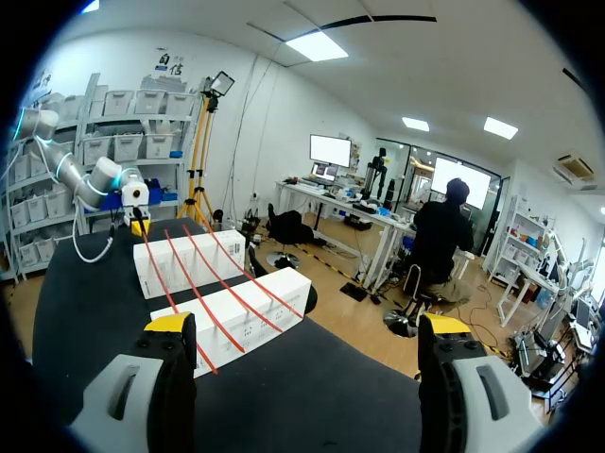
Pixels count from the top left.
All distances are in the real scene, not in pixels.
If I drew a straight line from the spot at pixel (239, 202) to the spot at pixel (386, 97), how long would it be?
3.196 metres.

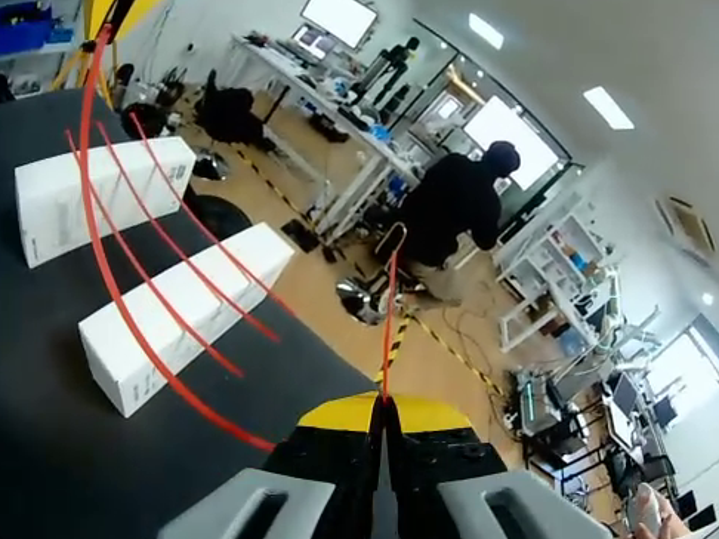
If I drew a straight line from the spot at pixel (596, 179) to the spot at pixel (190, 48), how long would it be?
5.184 metres.

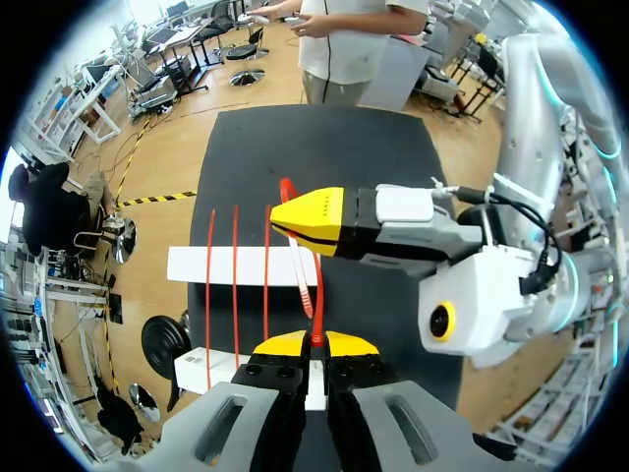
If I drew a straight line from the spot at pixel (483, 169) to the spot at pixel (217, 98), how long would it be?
2.749 metres.

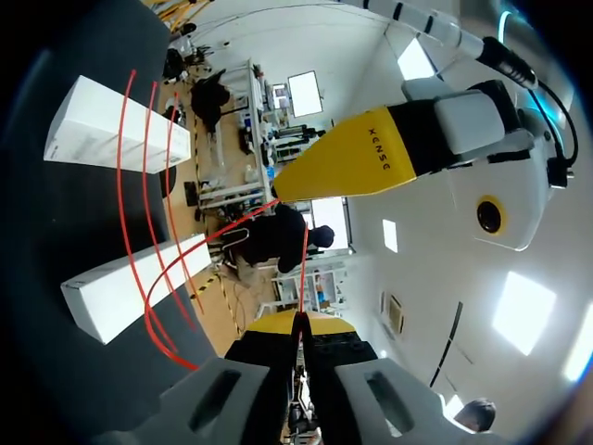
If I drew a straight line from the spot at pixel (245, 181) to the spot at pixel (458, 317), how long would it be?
3.921 metres.

